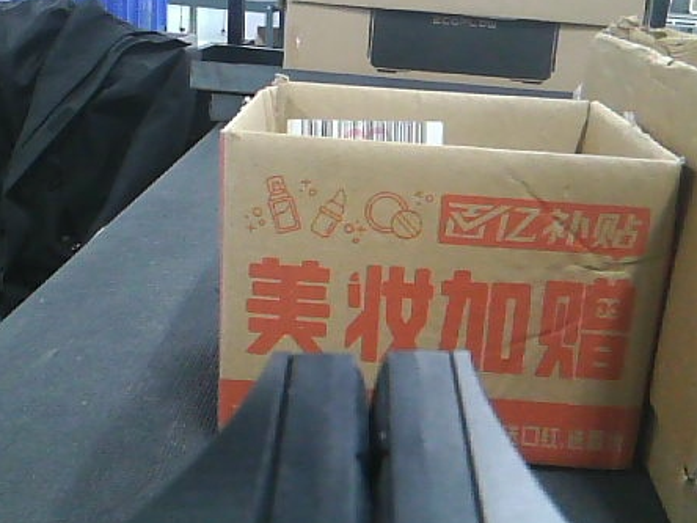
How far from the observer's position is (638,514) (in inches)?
13.71

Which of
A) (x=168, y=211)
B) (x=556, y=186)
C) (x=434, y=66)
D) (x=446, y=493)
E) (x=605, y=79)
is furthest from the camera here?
(x=434, y=66)

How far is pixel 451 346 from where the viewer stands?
34.8 cm

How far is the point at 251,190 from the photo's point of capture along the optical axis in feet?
1.058

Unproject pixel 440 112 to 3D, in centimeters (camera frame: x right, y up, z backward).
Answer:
(5.4, 8.7, -44.5)

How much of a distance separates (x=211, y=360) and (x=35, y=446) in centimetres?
10.2

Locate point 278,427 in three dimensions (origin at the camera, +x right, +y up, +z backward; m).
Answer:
(-0.008, -0.018, -0.088)

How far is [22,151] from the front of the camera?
3.711ft

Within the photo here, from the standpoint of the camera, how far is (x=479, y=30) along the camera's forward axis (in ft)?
3.307

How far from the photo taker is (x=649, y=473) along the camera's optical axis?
36.6 cm

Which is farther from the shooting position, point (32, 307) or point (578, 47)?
point (578, 47)

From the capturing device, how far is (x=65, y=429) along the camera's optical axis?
370 mm

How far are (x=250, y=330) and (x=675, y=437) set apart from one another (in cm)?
18.4

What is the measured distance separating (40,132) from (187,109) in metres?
0.214

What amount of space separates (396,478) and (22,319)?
42.0 centimetres

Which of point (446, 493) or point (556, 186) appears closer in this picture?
point (446, 493)

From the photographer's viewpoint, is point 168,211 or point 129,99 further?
point 129,99

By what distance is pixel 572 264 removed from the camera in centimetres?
33.0

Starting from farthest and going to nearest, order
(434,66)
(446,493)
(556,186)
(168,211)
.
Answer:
(434,66), (168,211), (556,186), (446,493)

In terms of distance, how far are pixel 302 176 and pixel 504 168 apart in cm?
8.3

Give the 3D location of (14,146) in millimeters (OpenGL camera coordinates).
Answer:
(-499, 172, -1162)

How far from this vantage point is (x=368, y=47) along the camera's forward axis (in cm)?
102.3

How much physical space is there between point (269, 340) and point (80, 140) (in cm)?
90.8
